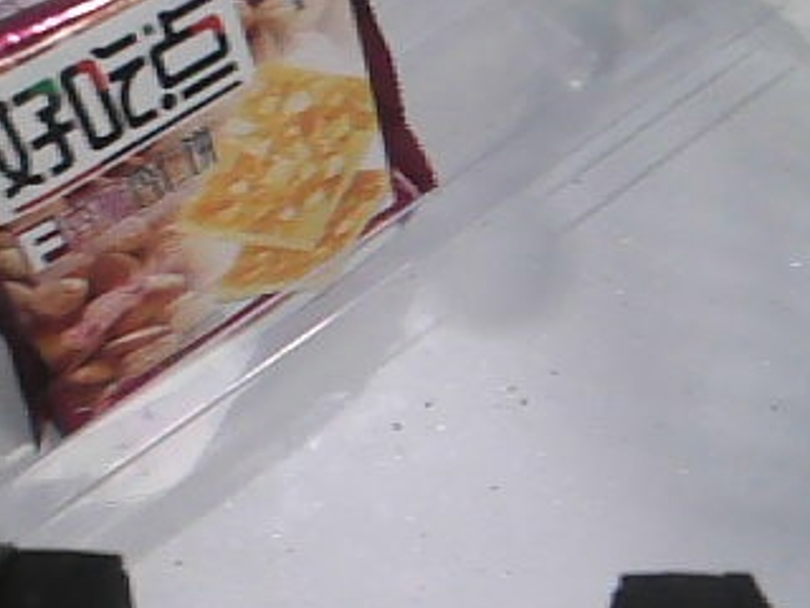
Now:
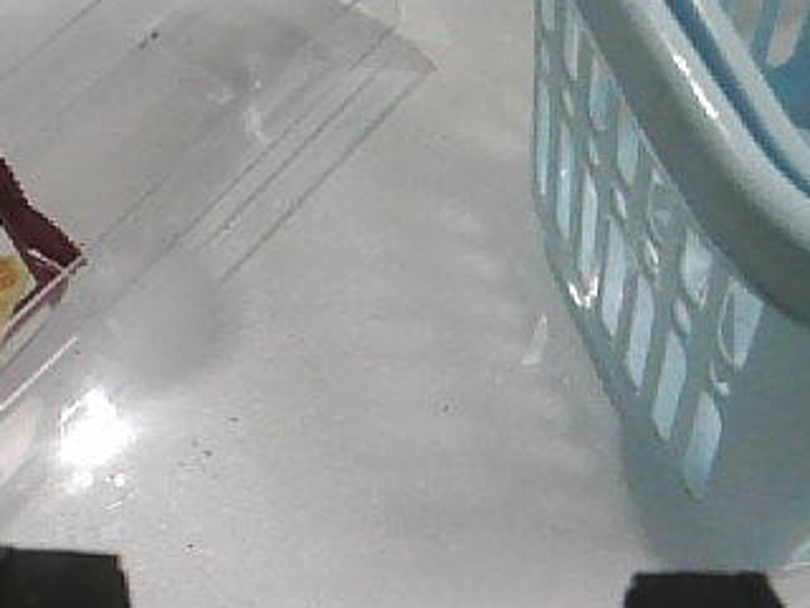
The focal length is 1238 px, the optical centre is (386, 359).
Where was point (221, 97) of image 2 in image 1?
[590, 51]
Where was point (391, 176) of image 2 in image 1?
[751, 160]
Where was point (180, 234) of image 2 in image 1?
[529, 179]
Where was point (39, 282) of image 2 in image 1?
[396, 201]
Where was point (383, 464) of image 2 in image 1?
[700, 450]
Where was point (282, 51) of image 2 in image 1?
[658, 15]
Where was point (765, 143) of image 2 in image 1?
out of view
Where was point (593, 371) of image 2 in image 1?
out of view
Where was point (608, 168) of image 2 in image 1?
out of view
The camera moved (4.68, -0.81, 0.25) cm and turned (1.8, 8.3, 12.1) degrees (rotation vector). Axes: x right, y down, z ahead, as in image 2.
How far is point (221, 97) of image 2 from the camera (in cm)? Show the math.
Same point in image 1: (590, 51)
Lens distortion: small
With the camera's turn undone = (590, 51) rotated by (-1.8, -8.3, -12.1) degrees = (346, 78)
Parallax in x = 346 - 221 = 125 px
Pixels from centre = 346 - 386 = -40 px
Depth = (focal length × move right - pixels from centre × move ahead) / parallax = (1238 × 4.68 - (-40) × 0.25) / 125 = (5793.84 - (-10)) / 125 = 5803.84 / 125 = 46.4 cm
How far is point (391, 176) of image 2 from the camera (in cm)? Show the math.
Same point in image 1: (751, 160)
Lens distortion: small
With the camera's turn undone = (751, 160) rotated by (-1.8, -8.3, -12.1) degrees = (519, 154)
Parallax in x = 519 - 391 = 128 px
Pixels from centre = 519 - 386 = 133 px
Depth = (focal length × move right - pixels from centre × move ahead) / parallax = (1238 × 4.68 - 133 × 0.25) / 128 = (5793.84 - 33.25) / 128 = 5760.59 / 128 = 45.0 cm
